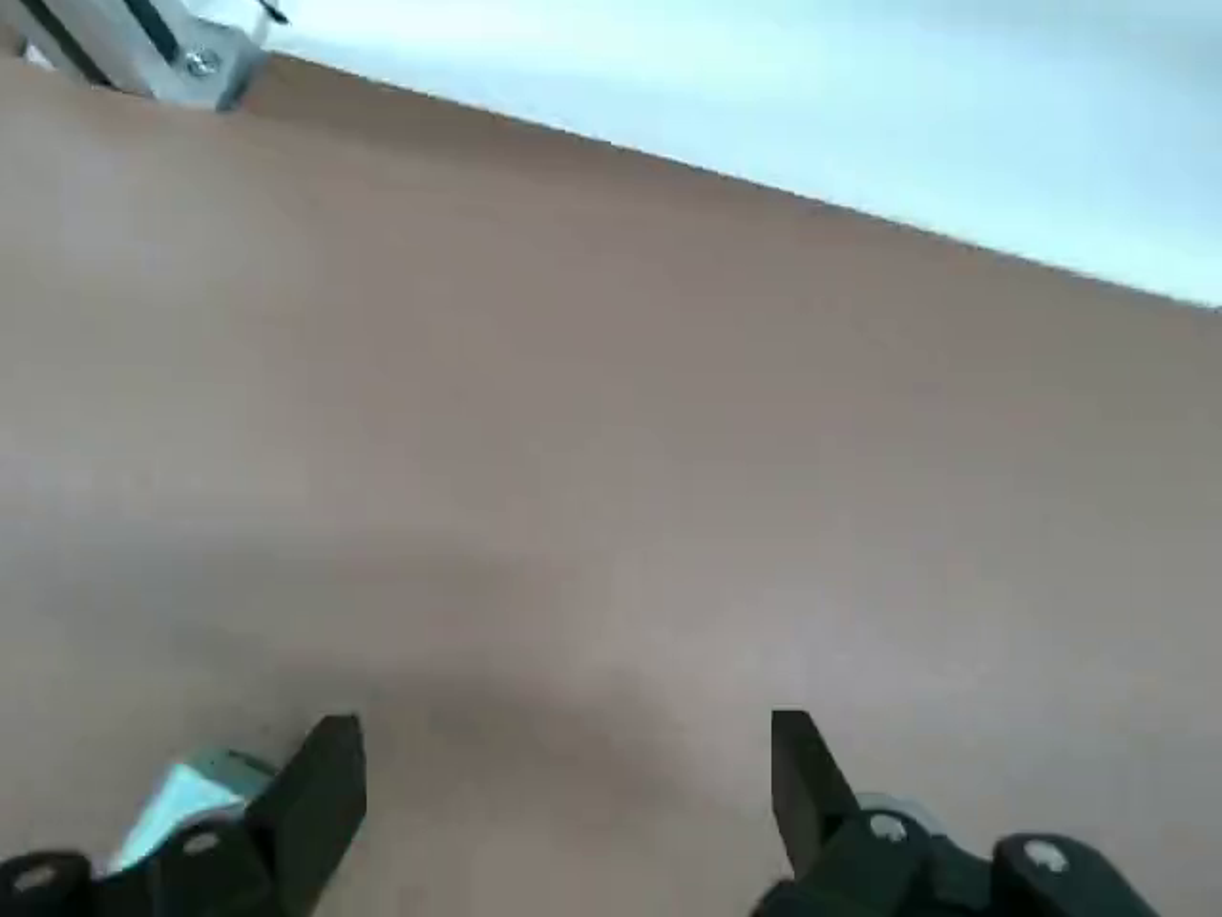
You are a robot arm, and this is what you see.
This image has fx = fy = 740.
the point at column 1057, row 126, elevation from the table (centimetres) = 4
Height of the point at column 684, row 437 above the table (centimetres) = 0
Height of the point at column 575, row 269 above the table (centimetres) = 0
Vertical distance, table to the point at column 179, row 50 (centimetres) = 2
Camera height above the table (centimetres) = 26
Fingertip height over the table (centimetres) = 9
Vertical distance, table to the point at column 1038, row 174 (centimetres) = 2
